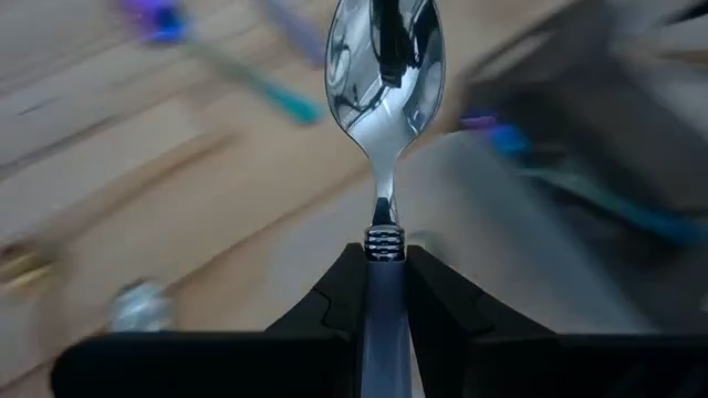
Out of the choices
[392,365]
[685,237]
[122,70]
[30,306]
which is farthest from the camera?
[122,70]

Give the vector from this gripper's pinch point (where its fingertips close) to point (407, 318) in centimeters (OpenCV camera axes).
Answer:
(0.3, 1.2, -1.5)

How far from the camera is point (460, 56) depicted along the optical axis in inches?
12.39

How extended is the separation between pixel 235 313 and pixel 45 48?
0.894 feet

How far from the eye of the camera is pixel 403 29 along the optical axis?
0.108 metres

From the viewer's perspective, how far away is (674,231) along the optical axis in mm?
267

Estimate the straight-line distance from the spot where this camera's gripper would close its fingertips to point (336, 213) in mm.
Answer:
161

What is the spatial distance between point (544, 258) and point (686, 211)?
115 mm

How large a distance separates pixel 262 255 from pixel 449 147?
0.167 meters

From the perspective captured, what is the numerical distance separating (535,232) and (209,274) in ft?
0.795

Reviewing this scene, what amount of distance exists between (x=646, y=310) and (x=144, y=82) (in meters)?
0.418

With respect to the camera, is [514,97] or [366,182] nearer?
[366,182]

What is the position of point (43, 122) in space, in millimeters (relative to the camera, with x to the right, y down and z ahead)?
(-243, -62, 275)

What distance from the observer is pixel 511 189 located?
28.0 cm

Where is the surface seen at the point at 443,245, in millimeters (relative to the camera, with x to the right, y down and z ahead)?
(64, 32, 263)

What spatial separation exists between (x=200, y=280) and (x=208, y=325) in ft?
0.103

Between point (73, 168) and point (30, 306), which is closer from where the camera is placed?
point (30, 306)

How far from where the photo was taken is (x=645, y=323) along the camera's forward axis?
251 millimetres

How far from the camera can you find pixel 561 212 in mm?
277

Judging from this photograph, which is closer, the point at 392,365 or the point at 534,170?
the point at 392,365

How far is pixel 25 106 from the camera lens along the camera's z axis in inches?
10.94

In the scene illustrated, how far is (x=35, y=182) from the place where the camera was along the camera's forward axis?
0.859ft

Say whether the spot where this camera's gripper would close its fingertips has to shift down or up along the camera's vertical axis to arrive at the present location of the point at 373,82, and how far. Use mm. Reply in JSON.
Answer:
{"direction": "up", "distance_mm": 55}

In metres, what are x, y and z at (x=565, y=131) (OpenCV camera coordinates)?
(0.175, -0.059, 0.297)

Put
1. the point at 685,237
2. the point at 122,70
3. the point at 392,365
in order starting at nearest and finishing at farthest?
the point at 392,365 → the point at 685,237 → the point at 122,70

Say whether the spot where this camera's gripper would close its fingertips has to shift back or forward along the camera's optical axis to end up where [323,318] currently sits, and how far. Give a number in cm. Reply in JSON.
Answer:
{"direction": "back", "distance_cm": 4.7}

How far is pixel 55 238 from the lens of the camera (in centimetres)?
25.1
